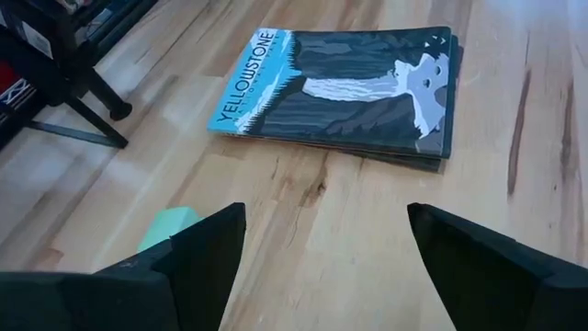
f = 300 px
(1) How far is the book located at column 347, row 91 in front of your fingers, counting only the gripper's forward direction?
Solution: ~203 millimetres.
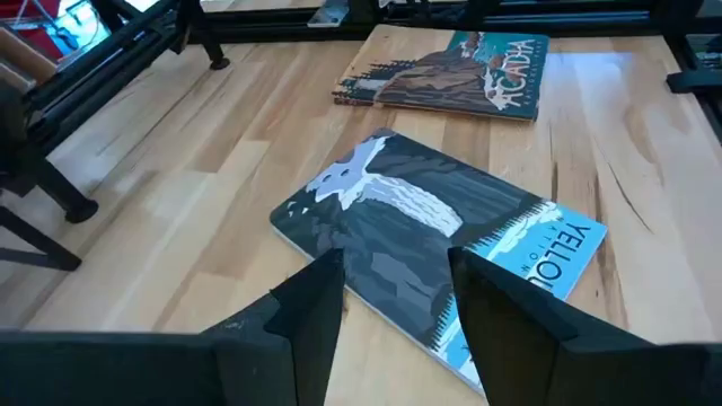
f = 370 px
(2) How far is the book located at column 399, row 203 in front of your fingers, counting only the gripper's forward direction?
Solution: ~193 millimetres.
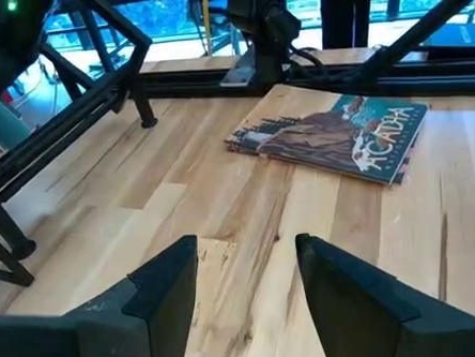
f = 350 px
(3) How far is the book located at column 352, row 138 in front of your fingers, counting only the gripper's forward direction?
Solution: ~328 millimetres.
